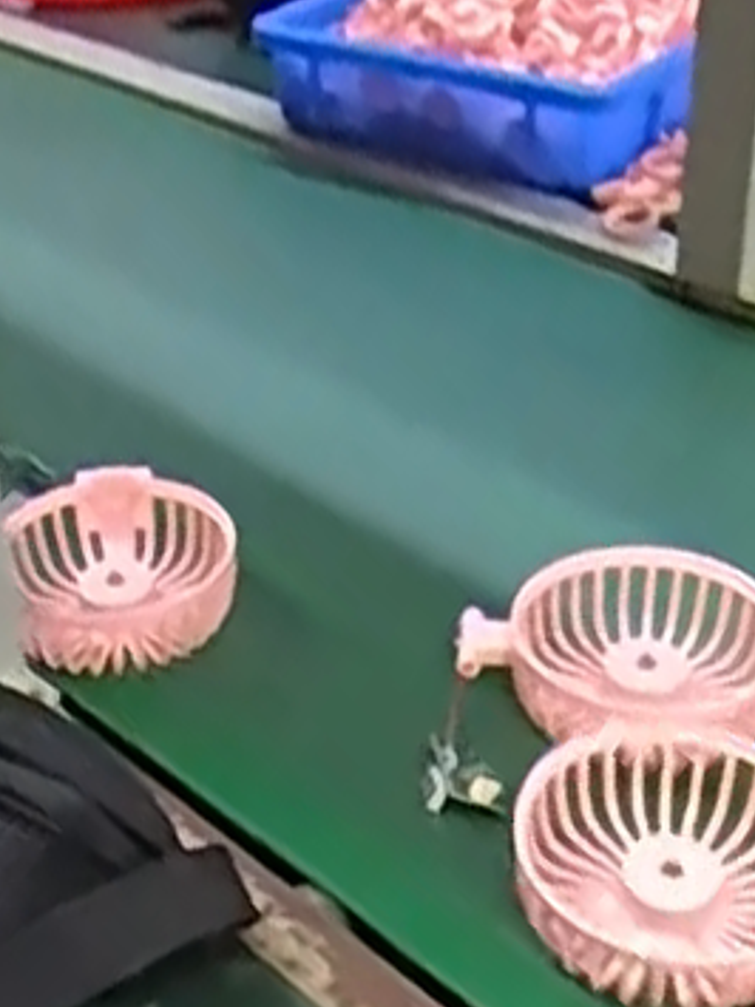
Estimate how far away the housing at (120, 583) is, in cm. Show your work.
Edge pixels: (13, 570), (238, 570)
Real size ≈ 8.3 cm
Apparent size = 238 - 13 = 225 px
Focal length ≈ 1730 px
Distance = focal length · real size / apparent size = 1730 · 8.3 / 225 = 63.8 cm
